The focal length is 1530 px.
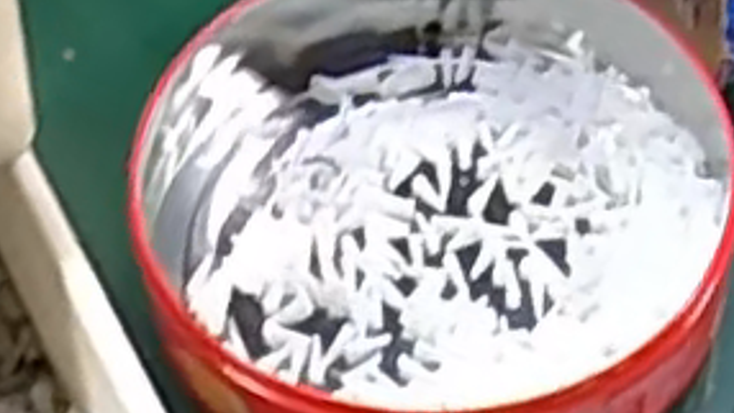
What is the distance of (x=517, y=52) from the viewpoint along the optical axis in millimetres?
721

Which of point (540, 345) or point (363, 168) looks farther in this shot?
point (363, 168)

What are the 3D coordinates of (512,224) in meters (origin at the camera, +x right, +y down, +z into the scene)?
(0.063, 0.008, 0.659)

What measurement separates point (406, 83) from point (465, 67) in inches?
1.16

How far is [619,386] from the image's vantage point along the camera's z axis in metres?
0.56

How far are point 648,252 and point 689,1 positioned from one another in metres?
0.17

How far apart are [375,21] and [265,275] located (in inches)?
6.25

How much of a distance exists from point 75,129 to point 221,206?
112 mm

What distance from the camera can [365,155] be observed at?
68.6 centimetres

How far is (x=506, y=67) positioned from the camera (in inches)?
28.20

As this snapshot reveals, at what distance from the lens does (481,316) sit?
2.057 feet

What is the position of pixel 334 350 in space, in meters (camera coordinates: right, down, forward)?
(-0.013, 0.059, 0.629)

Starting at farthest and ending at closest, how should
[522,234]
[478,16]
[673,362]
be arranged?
[478,16] > [522,234] > [673,362]

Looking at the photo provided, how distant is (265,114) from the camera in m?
0.69

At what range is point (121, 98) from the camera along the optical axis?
74.5 centimetres

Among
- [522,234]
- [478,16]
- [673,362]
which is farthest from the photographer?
[478,16]

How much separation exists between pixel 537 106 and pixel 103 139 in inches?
8.19

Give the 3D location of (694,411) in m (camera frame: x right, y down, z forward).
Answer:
(0.129, 0.081, 0.595)

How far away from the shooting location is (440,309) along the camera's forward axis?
2.076ft

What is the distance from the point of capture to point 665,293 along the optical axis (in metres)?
0.60

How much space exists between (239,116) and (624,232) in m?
0.18
